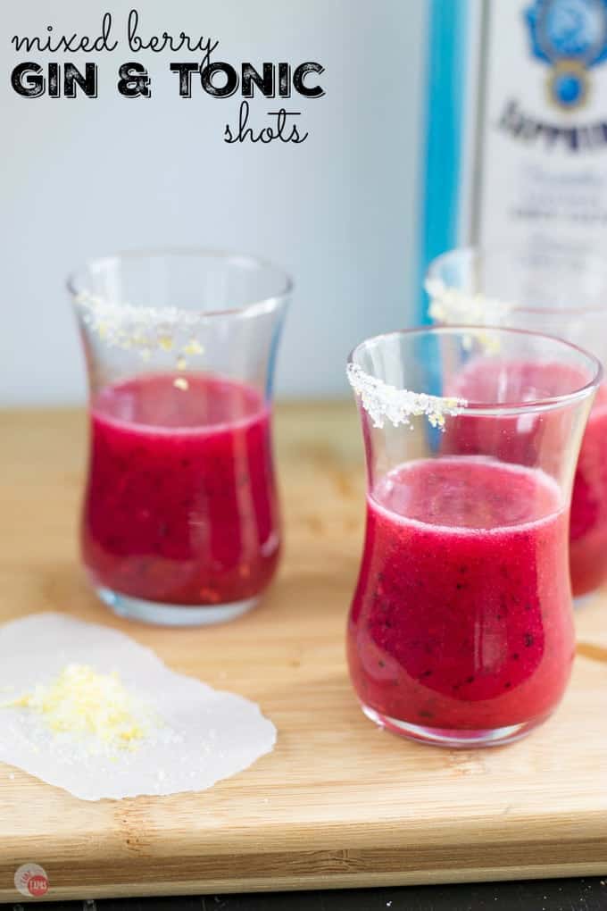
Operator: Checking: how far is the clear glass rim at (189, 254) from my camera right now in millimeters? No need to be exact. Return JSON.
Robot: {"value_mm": 483}
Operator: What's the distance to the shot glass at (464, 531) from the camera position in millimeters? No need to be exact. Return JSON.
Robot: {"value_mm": 404}
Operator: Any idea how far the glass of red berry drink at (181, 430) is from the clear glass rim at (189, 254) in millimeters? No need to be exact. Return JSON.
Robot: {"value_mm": 53}
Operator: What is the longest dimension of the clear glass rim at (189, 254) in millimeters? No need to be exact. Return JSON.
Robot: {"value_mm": 52}
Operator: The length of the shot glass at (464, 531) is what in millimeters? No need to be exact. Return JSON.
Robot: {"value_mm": 86}
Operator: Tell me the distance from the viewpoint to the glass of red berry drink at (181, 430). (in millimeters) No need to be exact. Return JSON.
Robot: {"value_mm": 452}
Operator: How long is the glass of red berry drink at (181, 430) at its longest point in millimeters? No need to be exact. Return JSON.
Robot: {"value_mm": 86}
